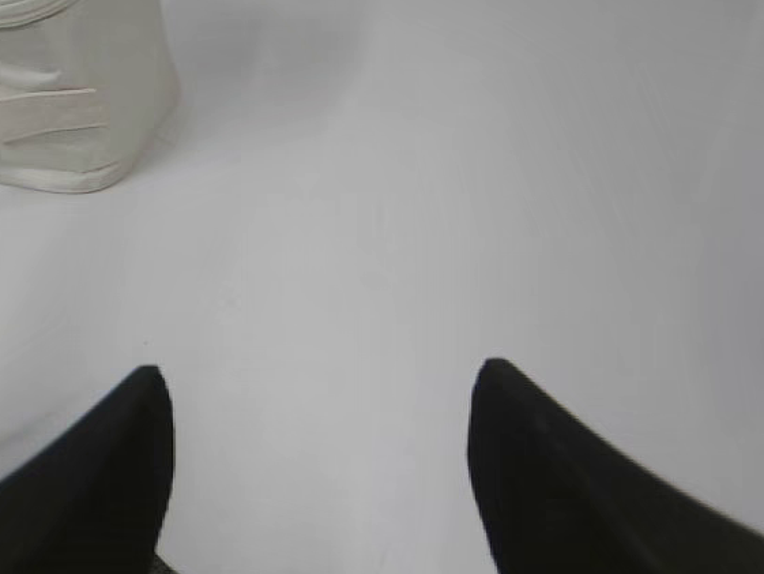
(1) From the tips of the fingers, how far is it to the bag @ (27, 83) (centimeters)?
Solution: The fingertips are 32.1 centimeters from the bag @ (27, 83).
